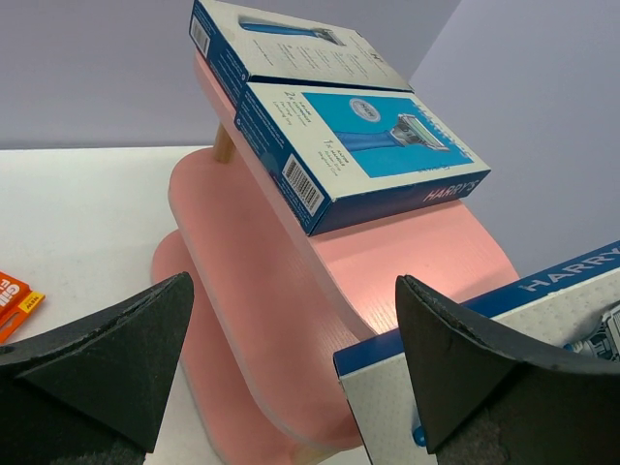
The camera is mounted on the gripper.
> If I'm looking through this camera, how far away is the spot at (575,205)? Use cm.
about 72.5 centimeters
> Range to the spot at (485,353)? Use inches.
about 3.0 inches
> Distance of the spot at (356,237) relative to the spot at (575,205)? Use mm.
about 676 millimeters
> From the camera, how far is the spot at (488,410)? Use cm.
about 7.3 centimeters
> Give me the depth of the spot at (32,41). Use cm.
about 51.0 centimeters
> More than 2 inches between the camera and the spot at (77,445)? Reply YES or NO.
YES
